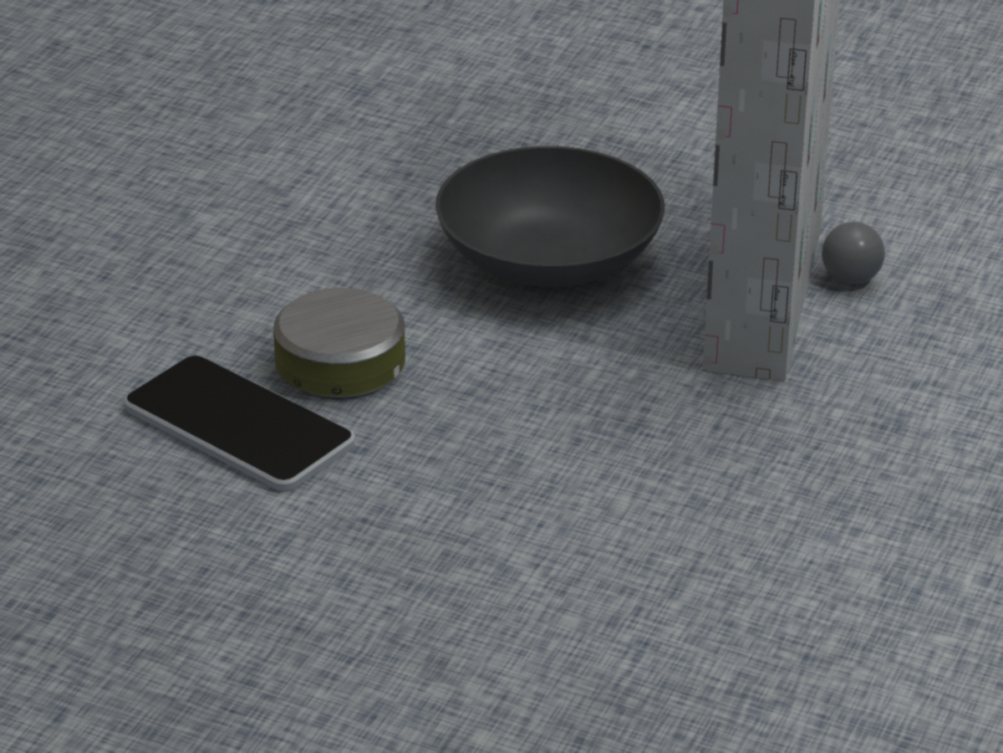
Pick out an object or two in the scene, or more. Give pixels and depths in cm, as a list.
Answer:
- bowl (550, 214): 194.4 cm
- can (339, 343): 176.0 cm

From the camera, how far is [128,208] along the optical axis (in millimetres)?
1959

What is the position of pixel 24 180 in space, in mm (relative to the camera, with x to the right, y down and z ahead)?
(-344, -141, 1991)

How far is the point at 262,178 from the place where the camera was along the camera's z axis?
6.542 ft

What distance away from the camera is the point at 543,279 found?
6.025ft

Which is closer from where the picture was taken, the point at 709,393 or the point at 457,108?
the point at 709,393

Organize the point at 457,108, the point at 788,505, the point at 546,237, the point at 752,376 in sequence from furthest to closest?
the point at 457,108
the point at 546,237
the point at 752,376
the point at 788,505

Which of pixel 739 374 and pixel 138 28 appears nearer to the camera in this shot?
pixel 739 374

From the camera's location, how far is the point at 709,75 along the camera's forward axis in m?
2.122

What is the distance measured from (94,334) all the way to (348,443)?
0.714ft

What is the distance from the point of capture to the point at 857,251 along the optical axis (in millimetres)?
1854

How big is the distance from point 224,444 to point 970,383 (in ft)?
1.585

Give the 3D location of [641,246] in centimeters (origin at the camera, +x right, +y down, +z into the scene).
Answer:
(9.4, -8.7, 184.9)

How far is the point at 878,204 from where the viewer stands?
196.8cm

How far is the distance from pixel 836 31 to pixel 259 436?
1.558 ft

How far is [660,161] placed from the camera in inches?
79.36

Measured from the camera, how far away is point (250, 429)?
5.671 feet

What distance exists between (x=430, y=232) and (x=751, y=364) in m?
0.276
